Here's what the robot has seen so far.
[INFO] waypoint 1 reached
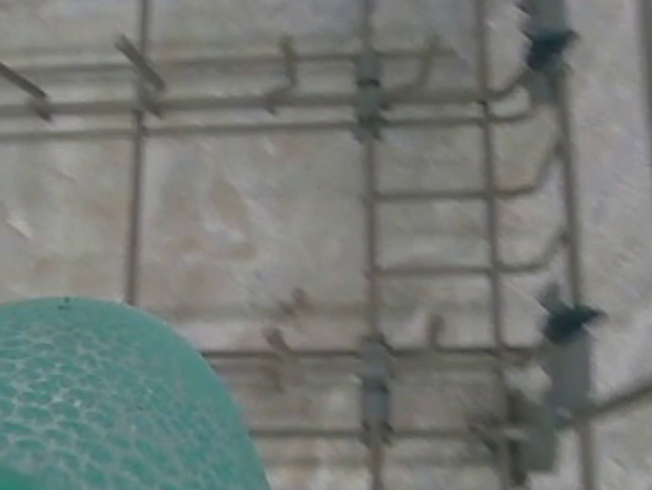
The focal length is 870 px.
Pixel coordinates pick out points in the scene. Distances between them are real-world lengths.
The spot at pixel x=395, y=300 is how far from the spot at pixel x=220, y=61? Somewhere around 12.9cm.
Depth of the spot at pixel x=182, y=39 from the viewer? Around 38.6cm.
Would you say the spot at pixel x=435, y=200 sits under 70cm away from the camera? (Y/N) Y.
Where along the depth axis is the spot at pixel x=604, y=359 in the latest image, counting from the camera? Close to 33.8cm.
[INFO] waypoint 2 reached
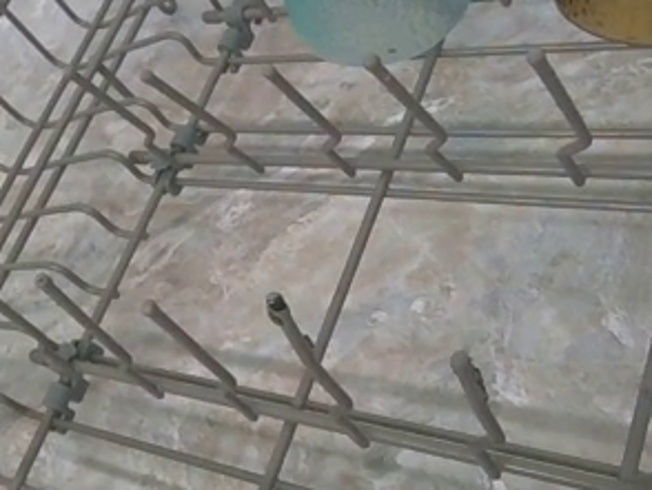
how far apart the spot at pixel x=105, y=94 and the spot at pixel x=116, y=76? roughly 2.1cm
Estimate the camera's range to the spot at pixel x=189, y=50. Its depth is about 48.2cm.
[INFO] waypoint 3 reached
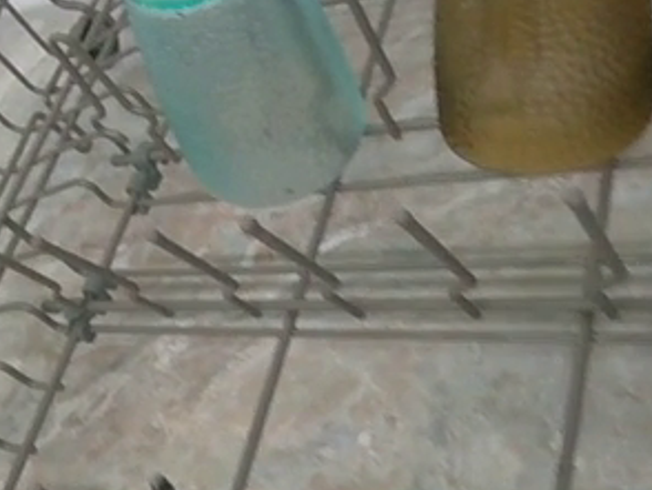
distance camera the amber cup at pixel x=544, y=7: 25.3cm from the camera.
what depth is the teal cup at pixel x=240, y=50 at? I'd estimate 29.2cm.
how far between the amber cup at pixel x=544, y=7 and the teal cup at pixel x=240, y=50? Straight line: 9.8cm.
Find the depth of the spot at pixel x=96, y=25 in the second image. Looks like 53.5cm.
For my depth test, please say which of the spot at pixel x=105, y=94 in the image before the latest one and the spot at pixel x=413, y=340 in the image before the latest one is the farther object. It's the spot at pixel x=105, y=94 in the image before the latest one.
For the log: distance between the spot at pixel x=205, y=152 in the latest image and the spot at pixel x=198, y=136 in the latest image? It comes to 0.8cm.
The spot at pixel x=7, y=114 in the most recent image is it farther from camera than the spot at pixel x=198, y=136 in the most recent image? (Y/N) Y.
